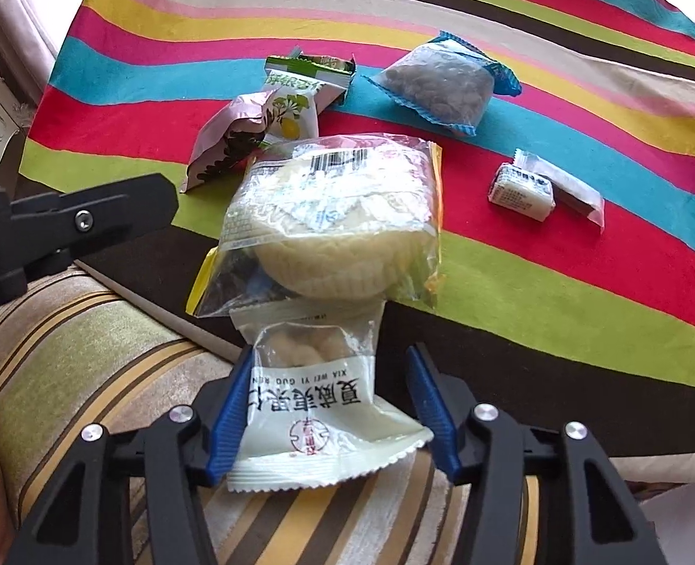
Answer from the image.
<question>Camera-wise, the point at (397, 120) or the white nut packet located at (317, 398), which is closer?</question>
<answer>white nut packet located at (317, 398)</answer>
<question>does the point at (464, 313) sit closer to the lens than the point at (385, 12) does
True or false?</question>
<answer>True</answer>
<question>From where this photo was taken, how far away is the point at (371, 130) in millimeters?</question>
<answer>181</answer>
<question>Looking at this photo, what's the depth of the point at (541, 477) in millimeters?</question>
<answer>64</answer>
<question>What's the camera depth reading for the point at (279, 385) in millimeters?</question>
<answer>101</answer>
